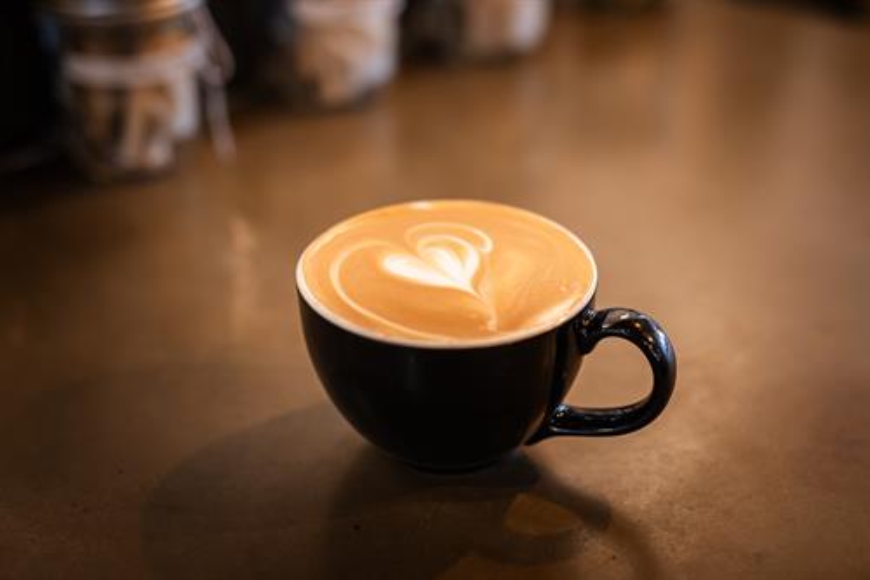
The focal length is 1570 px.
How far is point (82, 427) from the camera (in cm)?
58.0
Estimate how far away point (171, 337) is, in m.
0.640
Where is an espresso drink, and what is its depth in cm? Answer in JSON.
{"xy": [448, 274], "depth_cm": 52.9}
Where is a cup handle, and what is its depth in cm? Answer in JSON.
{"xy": [629, 411], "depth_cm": 52.3}
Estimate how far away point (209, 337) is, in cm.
64.0
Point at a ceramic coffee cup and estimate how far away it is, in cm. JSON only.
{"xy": [477, 384], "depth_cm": 49.1}
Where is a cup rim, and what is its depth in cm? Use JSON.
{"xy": [460, 342], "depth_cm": 48.6}
